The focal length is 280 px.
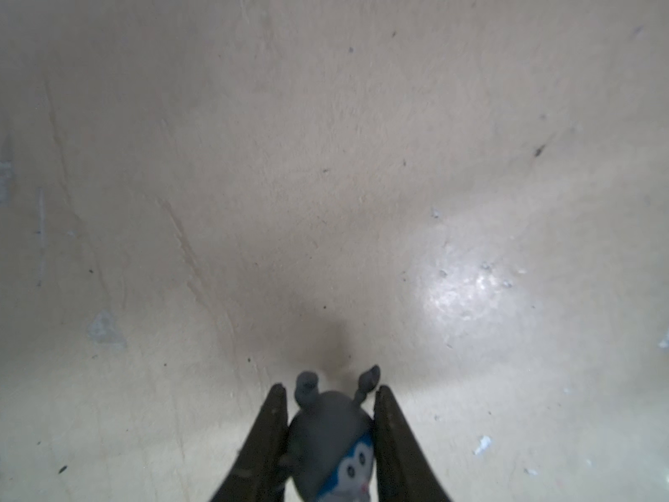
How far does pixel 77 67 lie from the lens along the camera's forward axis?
0.103 meters

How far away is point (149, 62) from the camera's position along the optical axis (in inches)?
3.93

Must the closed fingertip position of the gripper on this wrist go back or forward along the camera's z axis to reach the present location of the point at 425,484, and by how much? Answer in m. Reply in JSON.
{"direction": "back", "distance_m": 0.036}

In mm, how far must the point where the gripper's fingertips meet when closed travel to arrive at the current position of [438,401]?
48

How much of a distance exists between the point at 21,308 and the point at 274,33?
0.155m

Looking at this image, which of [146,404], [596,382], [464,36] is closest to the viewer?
[464,36]

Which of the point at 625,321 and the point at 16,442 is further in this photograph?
the point at 16,442

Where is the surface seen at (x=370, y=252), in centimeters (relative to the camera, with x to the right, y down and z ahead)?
(1.4, 0.0, 10.6)

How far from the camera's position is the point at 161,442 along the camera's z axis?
13.6 centimetres

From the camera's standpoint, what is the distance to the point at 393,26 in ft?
0.293

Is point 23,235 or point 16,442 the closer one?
point 23,235

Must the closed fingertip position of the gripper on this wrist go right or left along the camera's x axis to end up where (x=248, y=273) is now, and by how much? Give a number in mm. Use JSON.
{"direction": "left", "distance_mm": 35}

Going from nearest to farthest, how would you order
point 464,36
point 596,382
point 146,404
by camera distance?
point 464,36
point 596,382
point 146,404

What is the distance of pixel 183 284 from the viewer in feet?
0.384

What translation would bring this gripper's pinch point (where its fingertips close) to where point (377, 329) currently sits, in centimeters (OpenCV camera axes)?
(1.6, -1.9, 1.7)

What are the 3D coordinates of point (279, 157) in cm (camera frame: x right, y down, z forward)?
(-2.0, -3.2, 10.2)

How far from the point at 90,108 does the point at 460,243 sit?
14.6 centimetres

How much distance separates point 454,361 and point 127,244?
139 mm

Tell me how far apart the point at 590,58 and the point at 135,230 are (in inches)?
6.72

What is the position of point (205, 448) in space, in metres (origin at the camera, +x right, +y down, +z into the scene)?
(-0.059, 0.086, 0.134)

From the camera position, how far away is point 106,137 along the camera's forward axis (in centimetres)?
10.7

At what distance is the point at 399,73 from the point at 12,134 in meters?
0.150

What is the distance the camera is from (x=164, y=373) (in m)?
0.128

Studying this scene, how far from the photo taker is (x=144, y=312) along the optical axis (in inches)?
4.79

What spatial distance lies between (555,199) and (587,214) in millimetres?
12

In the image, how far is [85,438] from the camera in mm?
140
